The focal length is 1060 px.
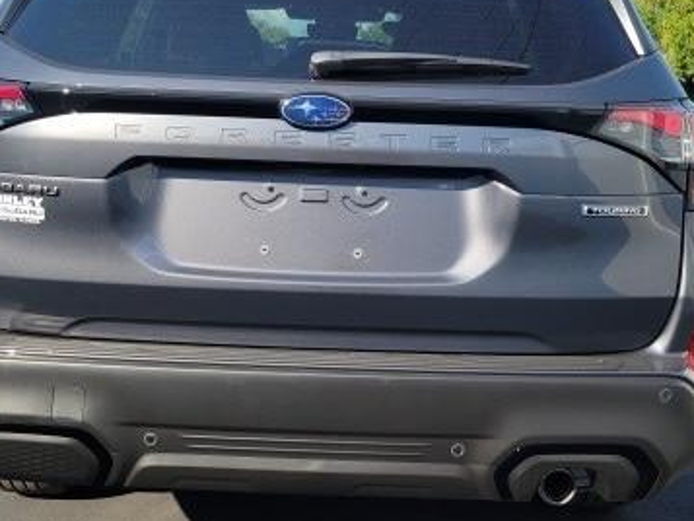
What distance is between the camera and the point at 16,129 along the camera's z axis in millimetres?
2601

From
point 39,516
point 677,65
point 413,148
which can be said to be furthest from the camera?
point 677,65

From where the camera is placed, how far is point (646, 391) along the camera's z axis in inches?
102

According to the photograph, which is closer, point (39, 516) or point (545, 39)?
point (545, 39)

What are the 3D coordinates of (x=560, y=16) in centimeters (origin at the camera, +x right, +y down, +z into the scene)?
(57, -64, 277)

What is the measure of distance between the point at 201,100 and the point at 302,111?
25 centimetres

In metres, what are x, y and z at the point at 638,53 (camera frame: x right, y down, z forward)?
(0.76, -0.54, 2.75)

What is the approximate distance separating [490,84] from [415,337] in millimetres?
648

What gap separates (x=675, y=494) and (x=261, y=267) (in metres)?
2.23

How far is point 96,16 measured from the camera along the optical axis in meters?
2.74

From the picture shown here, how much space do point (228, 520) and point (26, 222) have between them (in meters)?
1.49

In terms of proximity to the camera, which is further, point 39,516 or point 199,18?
point 39,516

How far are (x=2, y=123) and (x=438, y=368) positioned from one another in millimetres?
1221

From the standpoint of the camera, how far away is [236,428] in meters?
2.58

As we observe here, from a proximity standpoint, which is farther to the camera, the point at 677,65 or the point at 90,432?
the point at 677,65

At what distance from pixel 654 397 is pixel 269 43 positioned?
1.29 metres

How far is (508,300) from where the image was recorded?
2.57 metres

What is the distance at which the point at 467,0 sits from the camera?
2.75 meters

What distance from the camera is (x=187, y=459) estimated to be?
2.64 meters

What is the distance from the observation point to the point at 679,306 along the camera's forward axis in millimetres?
2658

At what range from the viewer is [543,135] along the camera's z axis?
2580mm

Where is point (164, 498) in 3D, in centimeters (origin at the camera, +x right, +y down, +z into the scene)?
(-65, 84, 386)

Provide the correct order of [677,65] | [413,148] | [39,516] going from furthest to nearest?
1. [677,65]
2. [39,516]
3. [413,148]
